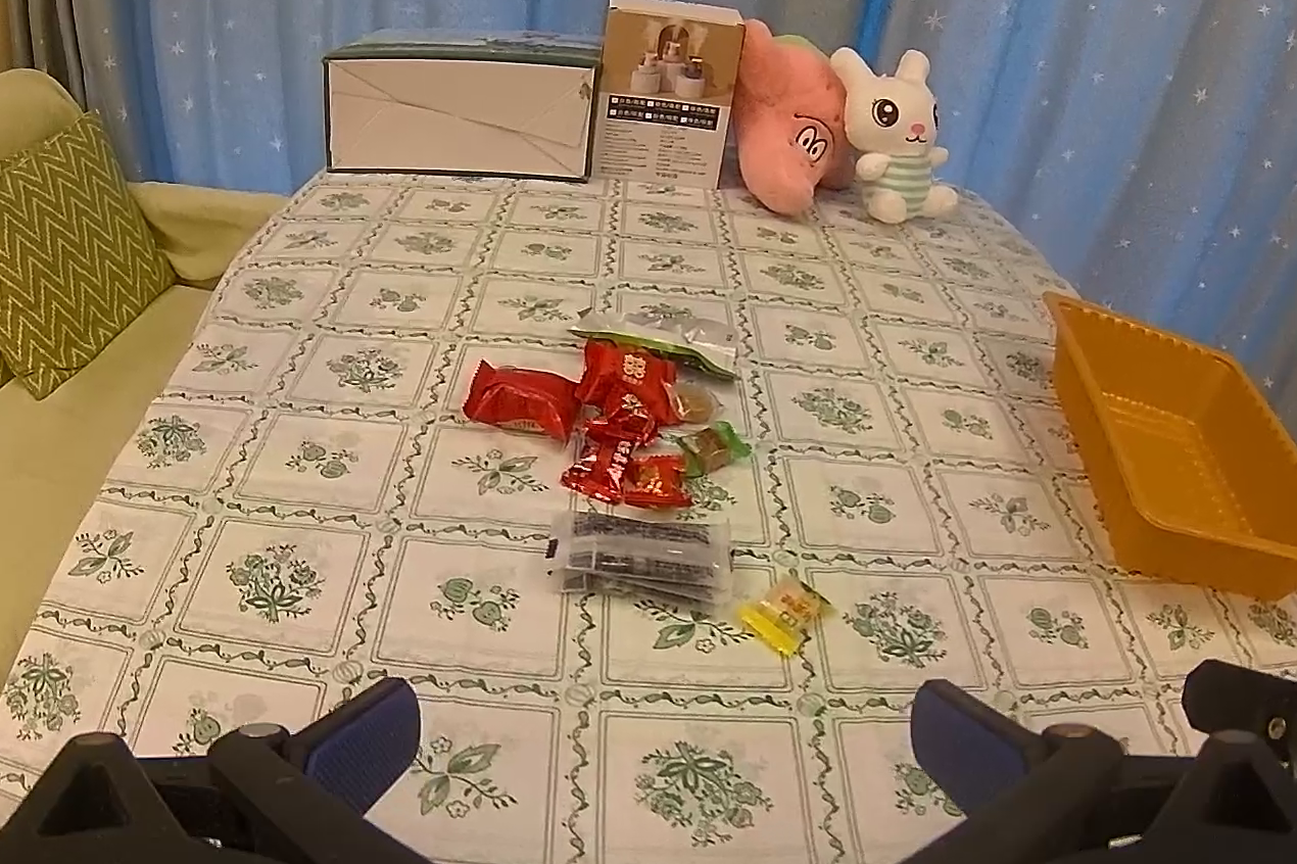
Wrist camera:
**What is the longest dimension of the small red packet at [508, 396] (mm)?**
62

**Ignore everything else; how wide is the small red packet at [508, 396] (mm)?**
36

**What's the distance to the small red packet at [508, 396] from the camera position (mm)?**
414

